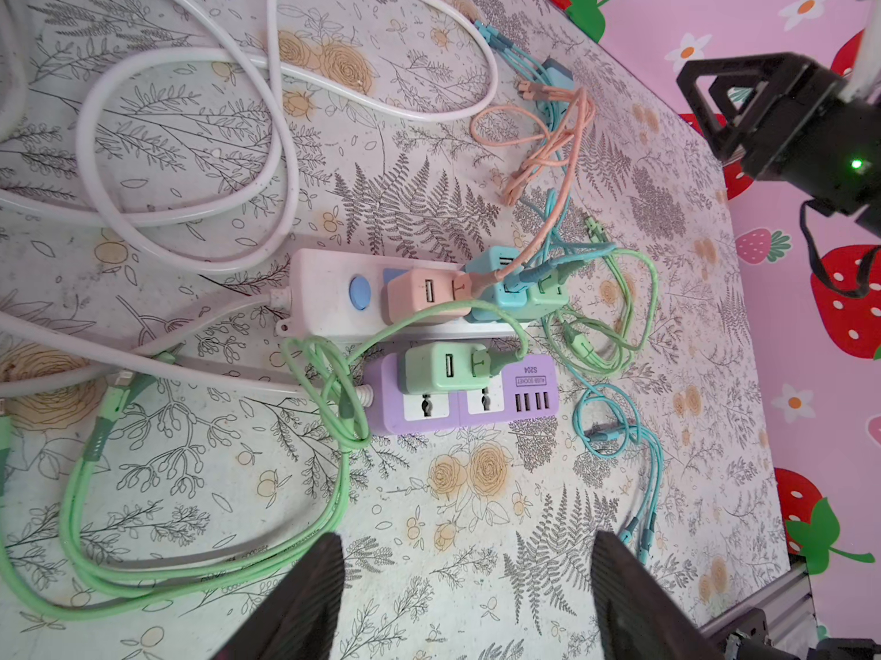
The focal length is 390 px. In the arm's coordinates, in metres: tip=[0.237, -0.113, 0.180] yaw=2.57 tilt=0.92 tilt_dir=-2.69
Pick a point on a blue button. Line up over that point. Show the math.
Blue button: pixel (361, 293)
Spot straight below the gripper: (301, 494)
Offset right in the picture ≈ 0.015 m
Offset up in the picture ≈ 0.112 m
Picture right, in the arm's axes = (cos(yaw), sin(yaw)) = (cos(2.57), sin(2.57)) = (-0.841, 0.541)
Picture up, in the arm's axes = (-sin(yaw), cos(yaw)) = (-0.541, -0.841)
Move = offset right × picture right + offset up × picture up = 0.015 × (-0.841, 0.541) + 0.112 × (-0.541, -0.841) = (-0.073, -0.086) m
New position = tip + move = (0.237, -0.113) + (-0.073, -0.086) = (0.164, -0.199) m
Length of the move = √((-0.073)² + (-0.086)²) = 0.113 m
Already lined up (within 0.02 m)? 0.113 ≥ 0.02, so no
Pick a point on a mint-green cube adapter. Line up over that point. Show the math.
Mint-green cube adapter: pixel (442, 367)
Spot straight below the gripper: (301, 494)
Offset right in the picture ≈ 0.050 m
Offset up in the picture ≈ 0.065 m
Picture right, in the arm's axes = (cos(yaw), sin(yaw)) = (cos(2.57), sin(2.57)) = (-0.841, 0.541)
Picture up, in the arm's axes = (-sin(yaw), cos(yaw)) = (-0.541, -0.841)
Move = offset right × picture right + offset up × picture up = 0.050 × (-0.841, 0.541) + 0.065 × (-0.541, -0.841) = (-0.077, -0.028) m
New position = tip + move = (0.237, -0.113) + (-0.077, -0.028) = (0.160, -0.141) m
Length of the move = √((-0.077)² + (-0.028)²) = 0.082 m
Already lined up (within 0.02 m)? 0.082 ≥ 0.02, so no
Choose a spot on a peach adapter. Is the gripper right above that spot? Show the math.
Peach adapter: pixel (423, 295)
Spot straight below the gripper: (301, 494)
Offset right in the picture ≈ 0.037 m
Offset up in the picture ≈ 0.102 m
Picture right, in the arm's axes = (cos(yaw), sin(yaw)) = (cos(2.57), sin(2.57)) = (-0.841, 0.541)
Picture up, in the arm's axes = (-sin(yaw), cos(yaw)) = (-0.541, -0.841)
Move = offset right × picture right + offset up × picture up = 0.037 × (-0.841, 0.541) + 0.102 × (-0.541, -0.841) = (-0.086, -0.066) m
New position = tip + move = (0.237, -0.113) + (-0.086, -0.066) = (0.151, -0.179) m
Length of the move = √((-0.086)² + (-0.066)²) = 0.108 m
Lined up (within 0.02 m)? 0.108 ≥ 0.02, so no
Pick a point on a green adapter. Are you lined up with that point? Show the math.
Green adapter: pixel (550, 292)
Spot straight below the gripper: (301, 494)
Offset right in the picture ≈ 0.137 m
Offset up in the picture ≈ 0.125 m
Picture right, in the arm's axes = (cos(yaw), sin(yaw)) = (cos(2.57), sin(2.57)) = (-0.841, 0.541)
Picture up, in the arm's axes = (-sin(yaw), cos(yaw)) = (-0.541, -0.841)
Move = offset right × picture right + offset up × picture up = 0.137 × (-0.841, 0.541) + 0.125 × (-0.541, -0.841) = (-0.183, -0.031) m
New position = tip + move = (0.237, -0.113) + (-0.183, -0.031) = (0.054, -0.144) m
Length of the move = √((-0.183)² + (-0.031)²) = 0.186 m
Lined up (within 0.02 m)? 0.186 ≥ 0.02, so no
